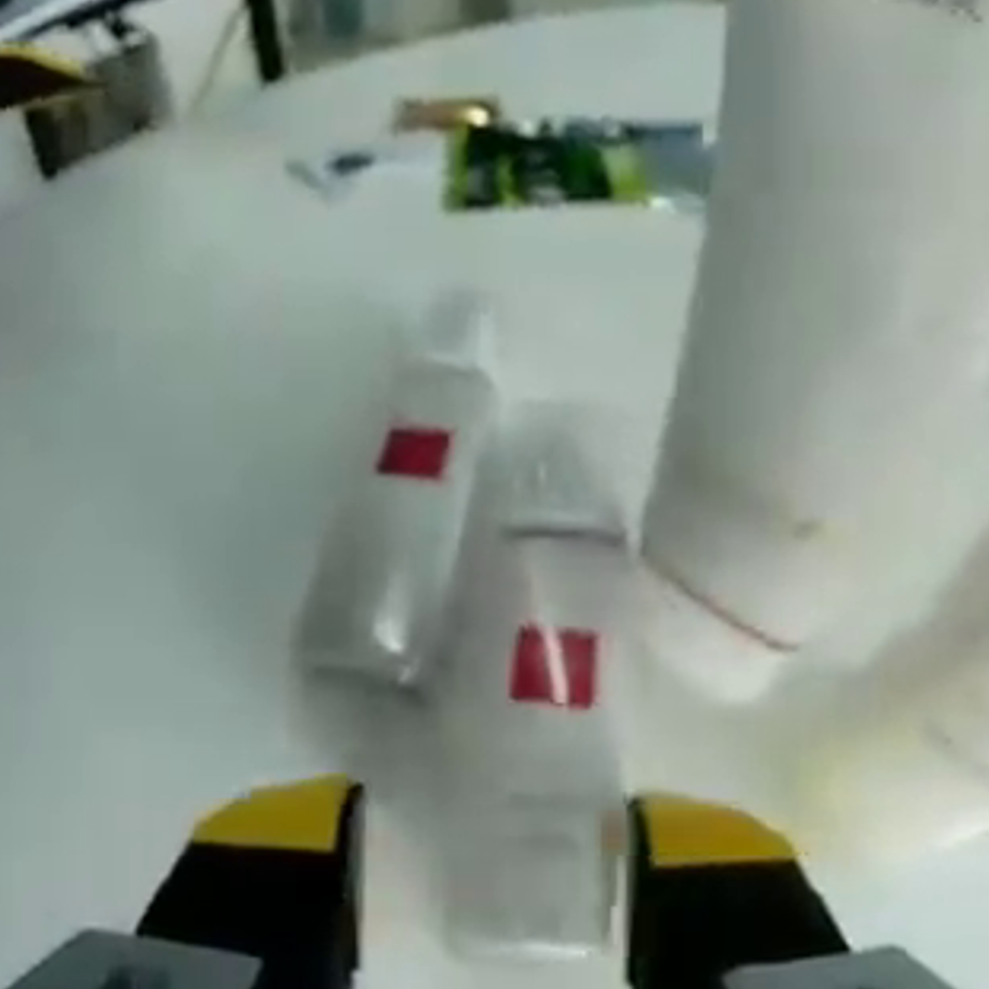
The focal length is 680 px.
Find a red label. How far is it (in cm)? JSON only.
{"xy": [551, 656], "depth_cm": 11.9}
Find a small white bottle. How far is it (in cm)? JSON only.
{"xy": [373, 615], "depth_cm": 12.4}
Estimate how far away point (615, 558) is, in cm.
13.2
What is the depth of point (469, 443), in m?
0.153
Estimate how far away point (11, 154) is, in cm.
114.4
